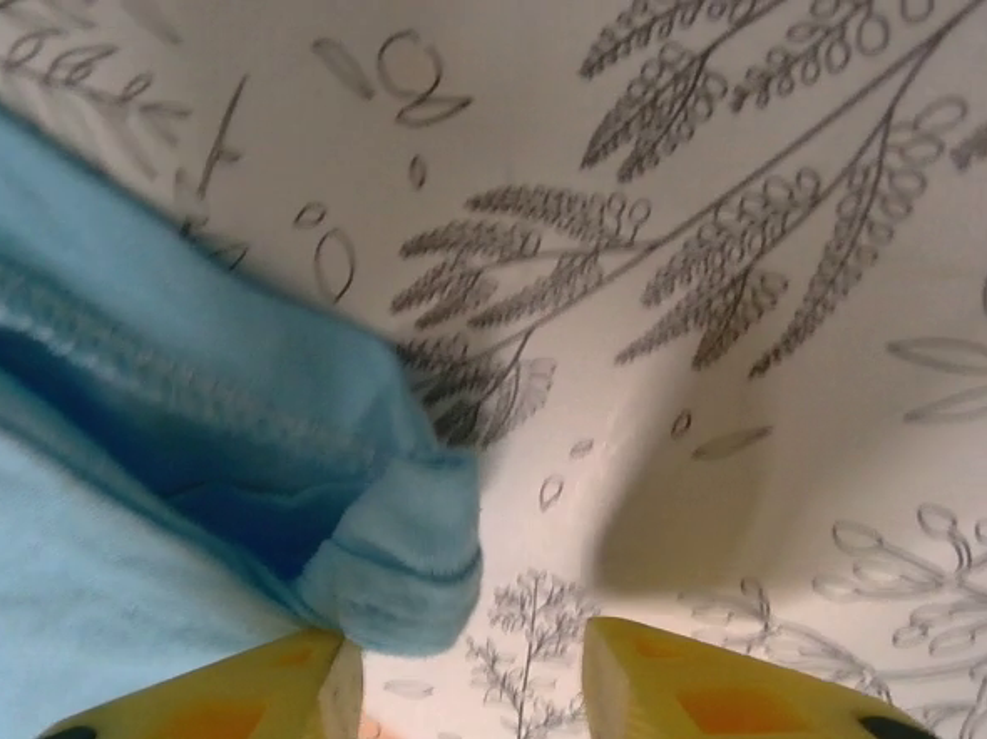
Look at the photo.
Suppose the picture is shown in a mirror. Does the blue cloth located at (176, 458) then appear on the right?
Yes
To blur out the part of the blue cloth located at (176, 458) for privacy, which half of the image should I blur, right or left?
Left
